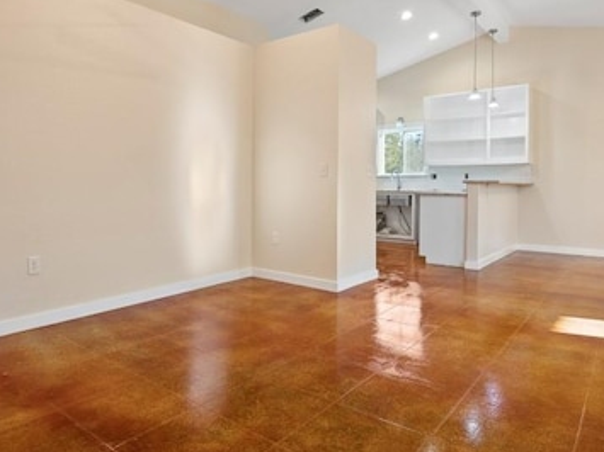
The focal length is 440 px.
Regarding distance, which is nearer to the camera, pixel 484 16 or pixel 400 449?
pixel 400 449

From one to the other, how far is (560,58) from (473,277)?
4257 millimetres

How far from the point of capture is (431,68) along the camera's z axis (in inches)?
327

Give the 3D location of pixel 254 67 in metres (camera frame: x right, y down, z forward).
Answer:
(-0.58, -1.86, 4.90)

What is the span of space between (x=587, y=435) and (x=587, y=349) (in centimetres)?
125

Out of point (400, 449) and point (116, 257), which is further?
point (116, 257)

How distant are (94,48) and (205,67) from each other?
1223mm

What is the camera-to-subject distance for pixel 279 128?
477 centimetres

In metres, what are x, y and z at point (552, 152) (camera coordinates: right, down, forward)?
(3.95, -1.23, 7.43)

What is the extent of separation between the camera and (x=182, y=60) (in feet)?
13.3

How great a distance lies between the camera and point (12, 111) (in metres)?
2.87

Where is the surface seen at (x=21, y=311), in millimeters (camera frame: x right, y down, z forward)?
(-2070, 623, 3047)

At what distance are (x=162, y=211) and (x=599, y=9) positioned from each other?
253 inches

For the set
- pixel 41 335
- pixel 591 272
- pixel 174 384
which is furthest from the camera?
pixel 591 272

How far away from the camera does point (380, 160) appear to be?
9145 millimetres

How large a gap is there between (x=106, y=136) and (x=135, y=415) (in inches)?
92.1

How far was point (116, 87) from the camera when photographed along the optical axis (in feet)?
11.5

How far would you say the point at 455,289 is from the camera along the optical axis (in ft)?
15.7

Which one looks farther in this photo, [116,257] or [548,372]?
[116,257]

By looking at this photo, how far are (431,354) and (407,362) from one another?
240 mm

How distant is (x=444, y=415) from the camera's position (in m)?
2.23

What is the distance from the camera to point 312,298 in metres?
4.24

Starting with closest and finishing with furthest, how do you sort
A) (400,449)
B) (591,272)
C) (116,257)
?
1. (400,449)
2. (116,257)
3. (591,272)
